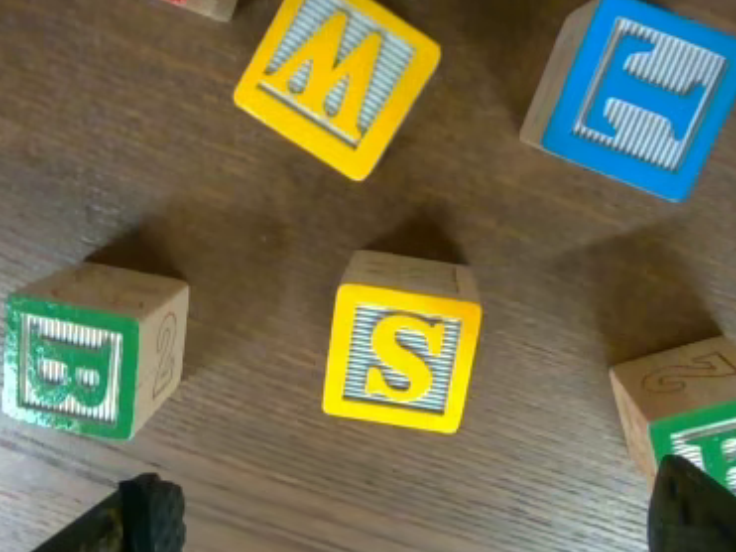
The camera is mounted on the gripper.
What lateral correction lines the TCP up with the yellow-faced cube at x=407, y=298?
Just about 0.3 cm right.
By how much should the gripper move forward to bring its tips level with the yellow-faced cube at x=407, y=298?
About 4.6 cm, forward only.
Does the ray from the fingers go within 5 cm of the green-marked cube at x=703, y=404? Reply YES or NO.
NO
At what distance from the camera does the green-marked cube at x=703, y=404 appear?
Roughly 13.7 cm from the viewpoint.
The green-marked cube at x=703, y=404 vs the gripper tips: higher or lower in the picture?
In the picture, the green-marked cube at x=703, y=404 appears higher than the gripper tips.
